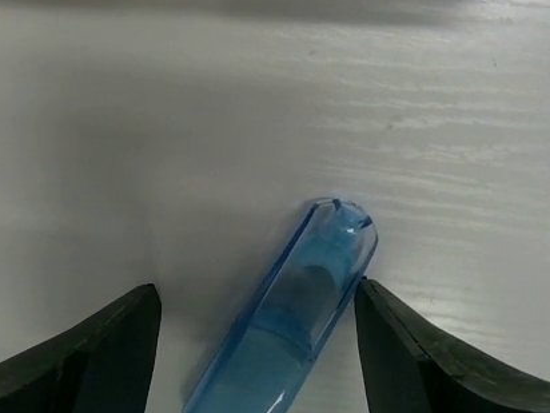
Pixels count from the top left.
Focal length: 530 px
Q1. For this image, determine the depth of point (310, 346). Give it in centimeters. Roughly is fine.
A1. 15 centimeters

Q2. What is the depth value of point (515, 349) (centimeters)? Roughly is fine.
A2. 16 centimeters

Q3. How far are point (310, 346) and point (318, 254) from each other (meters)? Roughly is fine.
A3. 0.03 meters

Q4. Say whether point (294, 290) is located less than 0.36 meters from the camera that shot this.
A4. Yes

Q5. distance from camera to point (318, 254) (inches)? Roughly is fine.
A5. 6 inches

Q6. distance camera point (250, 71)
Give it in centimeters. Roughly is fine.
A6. 14 centimeters

